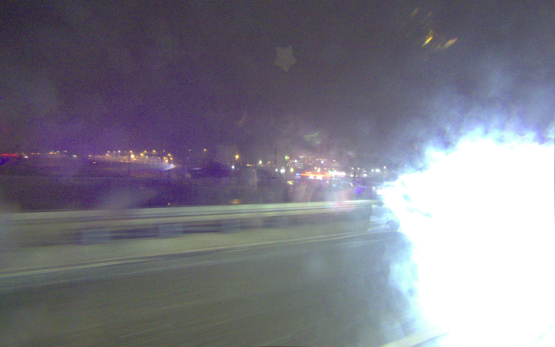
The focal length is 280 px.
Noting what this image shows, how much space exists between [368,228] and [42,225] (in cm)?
701

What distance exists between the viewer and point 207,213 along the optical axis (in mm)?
6077

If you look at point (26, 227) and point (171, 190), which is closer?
point (26, 227)

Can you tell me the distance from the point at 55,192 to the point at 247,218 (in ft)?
16.2

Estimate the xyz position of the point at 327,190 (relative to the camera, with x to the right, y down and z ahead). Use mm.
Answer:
(1966, 594, 11632)

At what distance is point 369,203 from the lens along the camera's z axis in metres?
8.56

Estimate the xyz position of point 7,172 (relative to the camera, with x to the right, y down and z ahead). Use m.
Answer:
(-3.09, -0.03, 3.23)

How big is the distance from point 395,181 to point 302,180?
18.5 ft

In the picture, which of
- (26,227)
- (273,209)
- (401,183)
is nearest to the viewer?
(26,227)

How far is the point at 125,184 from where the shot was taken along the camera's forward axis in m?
7.98

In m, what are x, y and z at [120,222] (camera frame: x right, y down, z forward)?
(-2.95, 0.83, 5.27)

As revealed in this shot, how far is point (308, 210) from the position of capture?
7514 millimetres

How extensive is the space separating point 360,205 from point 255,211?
11.2 ft

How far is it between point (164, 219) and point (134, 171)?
3028 mm

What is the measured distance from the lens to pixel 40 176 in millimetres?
7025

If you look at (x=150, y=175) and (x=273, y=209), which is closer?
(x=273, y=209)

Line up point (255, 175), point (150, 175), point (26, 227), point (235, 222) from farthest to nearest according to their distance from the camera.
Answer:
point (255, 175), point (150, 175), point (235, 222), point (26, 227)

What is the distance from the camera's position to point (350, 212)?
8.55 meters

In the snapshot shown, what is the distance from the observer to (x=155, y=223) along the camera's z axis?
251 inches

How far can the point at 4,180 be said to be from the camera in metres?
3.17

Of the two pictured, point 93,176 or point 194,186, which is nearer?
point 93,176

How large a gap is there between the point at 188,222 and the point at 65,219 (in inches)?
100

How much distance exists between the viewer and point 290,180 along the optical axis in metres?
10.6
